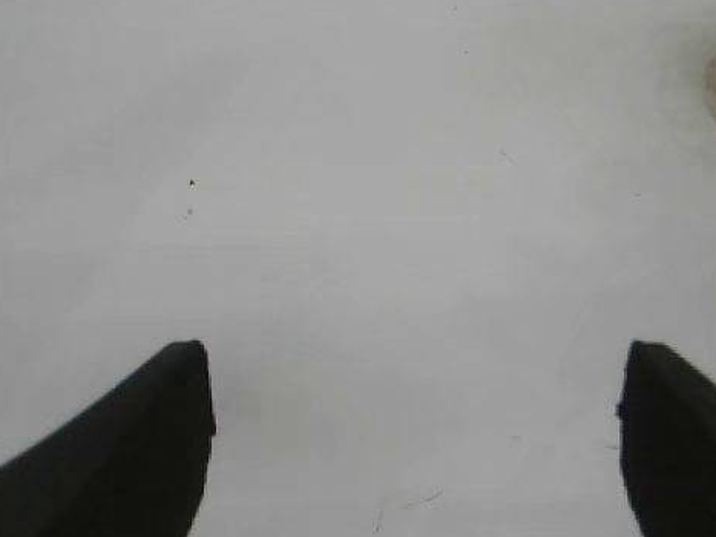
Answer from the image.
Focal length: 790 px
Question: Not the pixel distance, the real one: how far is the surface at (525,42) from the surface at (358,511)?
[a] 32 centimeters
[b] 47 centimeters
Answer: a

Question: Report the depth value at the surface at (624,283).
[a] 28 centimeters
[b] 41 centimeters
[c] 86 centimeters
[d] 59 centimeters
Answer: b

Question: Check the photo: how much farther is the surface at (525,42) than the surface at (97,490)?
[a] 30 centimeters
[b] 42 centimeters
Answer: b

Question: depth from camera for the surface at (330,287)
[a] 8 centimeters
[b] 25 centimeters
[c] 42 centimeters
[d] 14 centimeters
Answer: c

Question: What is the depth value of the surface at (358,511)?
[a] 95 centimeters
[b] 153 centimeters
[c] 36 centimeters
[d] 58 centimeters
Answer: c

